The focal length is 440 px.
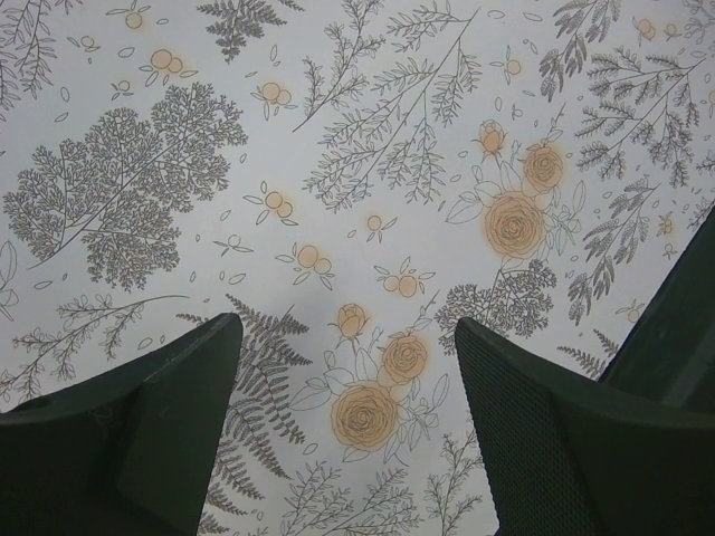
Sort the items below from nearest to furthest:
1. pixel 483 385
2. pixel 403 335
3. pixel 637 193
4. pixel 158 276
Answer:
1. pixel 483 385
2. pixel 158 276
3. pixel 403 335
4. pixel 637 193

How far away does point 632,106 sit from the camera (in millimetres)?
283

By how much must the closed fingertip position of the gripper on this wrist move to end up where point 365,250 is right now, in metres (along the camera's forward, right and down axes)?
(0.104, 0.011, -0.030)

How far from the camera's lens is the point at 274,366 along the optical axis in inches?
9.67

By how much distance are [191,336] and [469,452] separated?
0.686 feet

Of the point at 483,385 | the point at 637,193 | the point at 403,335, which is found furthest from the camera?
the point at 637,193

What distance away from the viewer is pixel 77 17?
0.742ft

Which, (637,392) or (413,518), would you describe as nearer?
(413,518)

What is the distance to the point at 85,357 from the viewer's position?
229 mm

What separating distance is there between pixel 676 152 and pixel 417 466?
26.6cm

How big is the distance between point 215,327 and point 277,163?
0.457 ft

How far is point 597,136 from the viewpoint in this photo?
27.9cm

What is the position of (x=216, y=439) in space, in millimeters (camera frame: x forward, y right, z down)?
(127, -39, 49)

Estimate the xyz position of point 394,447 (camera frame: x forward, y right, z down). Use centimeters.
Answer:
(25.8, 2.7, 10.4)

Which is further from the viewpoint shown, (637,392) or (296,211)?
(637,392)

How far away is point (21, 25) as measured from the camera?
0.222m

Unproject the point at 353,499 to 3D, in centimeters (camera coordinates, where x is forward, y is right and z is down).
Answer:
(25.4, 0.3, 13.3)

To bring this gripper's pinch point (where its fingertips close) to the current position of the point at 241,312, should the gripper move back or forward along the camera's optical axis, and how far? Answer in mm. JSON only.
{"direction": "forward", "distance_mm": 93}

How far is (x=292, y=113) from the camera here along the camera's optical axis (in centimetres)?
24.6

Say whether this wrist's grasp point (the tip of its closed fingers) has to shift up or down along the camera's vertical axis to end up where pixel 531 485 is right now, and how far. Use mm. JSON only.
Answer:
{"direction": "down", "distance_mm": 25}

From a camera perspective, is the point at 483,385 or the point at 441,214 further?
the point at 441,214

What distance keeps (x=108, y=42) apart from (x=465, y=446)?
304mm

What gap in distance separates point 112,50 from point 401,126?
0.162 m

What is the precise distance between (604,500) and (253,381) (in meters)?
0.203

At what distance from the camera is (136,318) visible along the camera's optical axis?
0.765 feet

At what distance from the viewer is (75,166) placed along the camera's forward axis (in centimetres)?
22.7

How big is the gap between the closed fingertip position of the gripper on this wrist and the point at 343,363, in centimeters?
10.9
